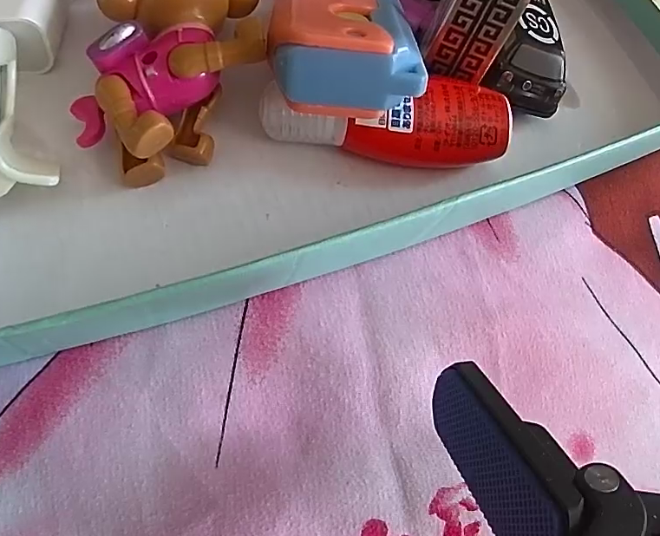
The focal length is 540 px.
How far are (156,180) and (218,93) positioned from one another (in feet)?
0.102

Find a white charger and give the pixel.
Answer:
(11, 2)

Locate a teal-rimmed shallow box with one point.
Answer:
[109,301]

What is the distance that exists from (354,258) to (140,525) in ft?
0.275

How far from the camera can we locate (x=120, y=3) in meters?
0.129

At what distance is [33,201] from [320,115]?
0.273ft

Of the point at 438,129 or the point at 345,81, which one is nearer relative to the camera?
the point at 345,81

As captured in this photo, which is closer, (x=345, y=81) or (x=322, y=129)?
(x=345, y=81)

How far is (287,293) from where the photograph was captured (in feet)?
0.465

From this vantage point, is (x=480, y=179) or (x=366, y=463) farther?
(x=480, y=179)

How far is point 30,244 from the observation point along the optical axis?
5.01 inches

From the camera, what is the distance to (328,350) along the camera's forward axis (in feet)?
0.452

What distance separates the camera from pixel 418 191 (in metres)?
0.160

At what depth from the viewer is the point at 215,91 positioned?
0.143 meters

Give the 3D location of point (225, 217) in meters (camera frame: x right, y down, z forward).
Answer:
(-0.028, -0.014, 0.143)

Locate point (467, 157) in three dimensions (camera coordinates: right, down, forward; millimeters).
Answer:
(42, -32, 155)

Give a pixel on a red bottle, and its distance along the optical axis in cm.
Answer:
(435, 132), 14.9 cm

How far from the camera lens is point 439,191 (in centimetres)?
16.1

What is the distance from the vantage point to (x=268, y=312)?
0.455ft

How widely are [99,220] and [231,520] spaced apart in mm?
86
